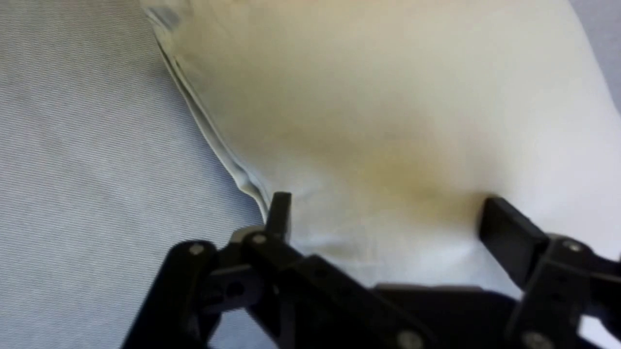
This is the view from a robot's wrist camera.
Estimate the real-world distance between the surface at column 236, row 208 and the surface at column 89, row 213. roughly 9.2 centimeters
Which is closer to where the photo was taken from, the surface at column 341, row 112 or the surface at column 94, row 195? The surface at column 341, row 112 sits closer.
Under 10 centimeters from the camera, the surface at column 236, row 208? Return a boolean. false
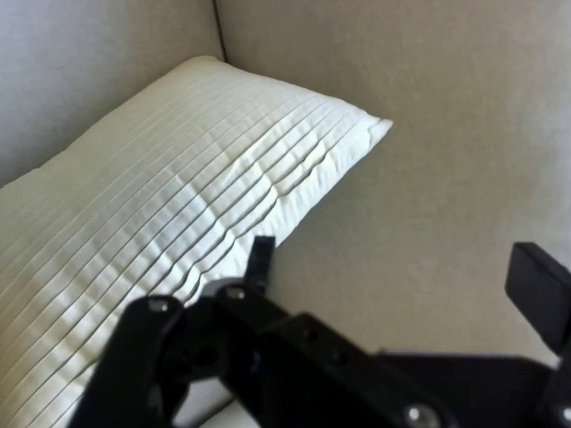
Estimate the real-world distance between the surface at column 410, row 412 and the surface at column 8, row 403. roughly 32.9 centimeters
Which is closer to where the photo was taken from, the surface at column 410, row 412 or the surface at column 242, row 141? The surface at column 410, row 412 sits closer.
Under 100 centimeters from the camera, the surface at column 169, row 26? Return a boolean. true
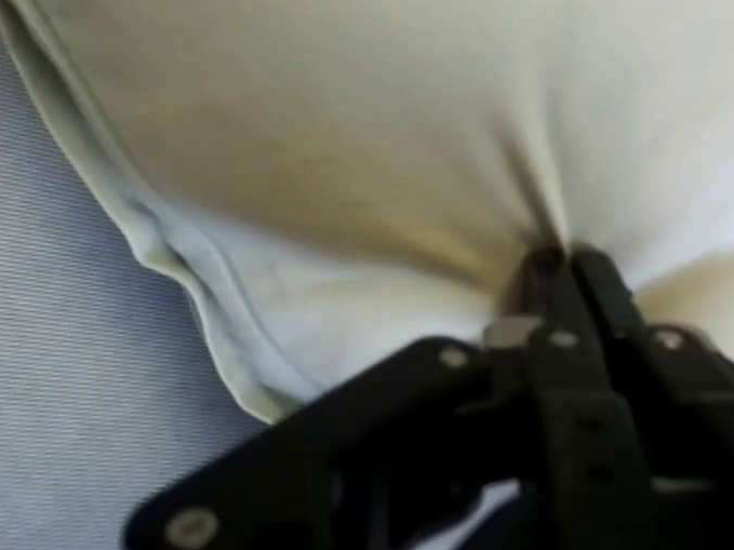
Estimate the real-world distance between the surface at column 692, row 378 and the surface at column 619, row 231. roughly 6.7 centimeters
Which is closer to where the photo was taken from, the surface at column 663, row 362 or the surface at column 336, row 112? The surface at column 663, row 362 sits closer.
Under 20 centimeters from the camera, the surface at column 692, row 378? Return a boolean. true
